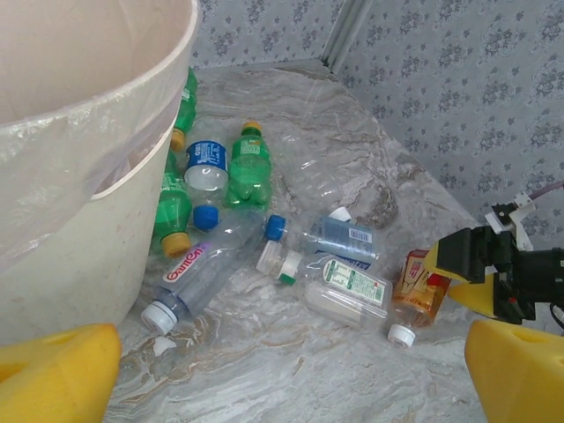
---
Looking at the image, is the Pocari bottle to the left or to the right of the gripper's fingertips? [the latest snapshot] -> left
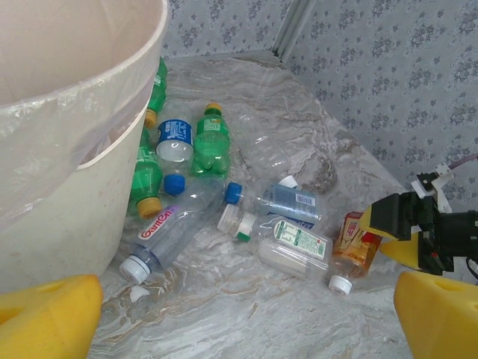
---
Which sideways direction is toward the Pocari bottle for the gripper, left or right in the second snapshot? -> left
